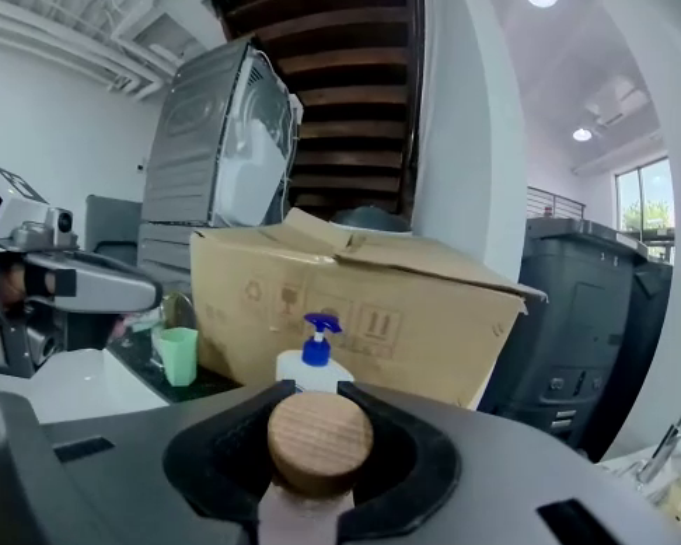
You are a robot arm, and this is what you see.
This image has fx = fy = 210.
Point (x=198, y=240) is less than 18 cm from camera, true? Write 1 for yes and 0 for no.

0

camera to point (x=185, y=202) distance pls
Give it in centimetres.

65.6 cm

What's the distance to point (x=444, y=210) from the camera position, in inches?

32.5 in

